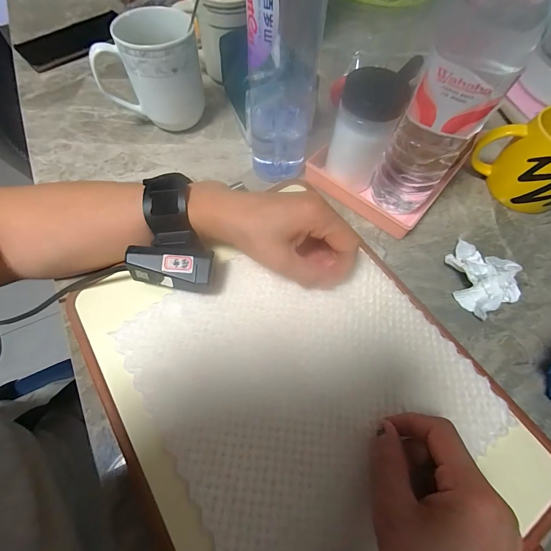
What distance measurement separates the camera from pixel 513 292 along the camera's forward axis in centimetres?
28.4

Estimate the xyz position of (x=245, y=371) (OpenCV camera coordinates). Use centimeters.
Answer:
(-2.4, 7.7, 23.8)

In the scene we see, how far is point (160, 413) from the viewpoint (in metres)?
0.22

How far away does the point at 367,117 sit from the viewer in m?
0.28

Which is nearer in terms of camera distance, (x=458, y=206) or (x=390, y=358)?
(x=390, y=358)

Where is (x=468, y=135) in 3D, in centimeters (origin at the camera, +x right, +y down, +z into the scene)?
(15.5, -11.3, 23.9)

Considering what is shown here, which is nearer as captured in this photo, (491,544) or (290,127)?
(491,544)

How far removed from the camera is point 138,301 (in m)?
0.26

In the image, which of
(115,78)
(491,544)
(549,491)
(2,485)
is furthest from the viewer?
(115,78)

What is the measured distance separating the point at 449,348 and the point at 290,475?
0.529 ft

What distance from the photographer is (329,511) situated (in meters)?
0.20

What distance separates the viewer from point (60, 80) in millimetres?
417

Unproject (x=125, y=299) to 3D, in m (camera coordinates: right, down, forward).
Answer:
(-0.133, 0.021, 0.262)

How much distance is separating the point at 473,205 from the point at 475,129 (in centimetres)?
14.3

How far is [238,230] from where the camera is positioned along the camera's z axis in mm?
235

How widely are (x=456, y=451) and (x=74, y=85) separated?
585mm

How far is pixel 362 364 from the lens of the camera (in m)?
0.24

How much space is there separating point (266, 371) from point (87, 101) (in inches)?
16.88

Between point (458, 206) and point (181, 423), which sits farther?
point (458, 206)

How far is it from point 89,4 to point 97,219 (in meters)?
0.53

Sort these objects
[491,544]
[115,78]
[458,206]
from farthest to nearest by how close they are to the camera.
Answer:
1. [115,78]
2. [458,206]
3. [491,544]

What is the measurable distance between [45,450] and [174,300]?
0.22 meters

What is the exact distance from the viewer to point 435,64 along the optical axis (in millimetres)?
212
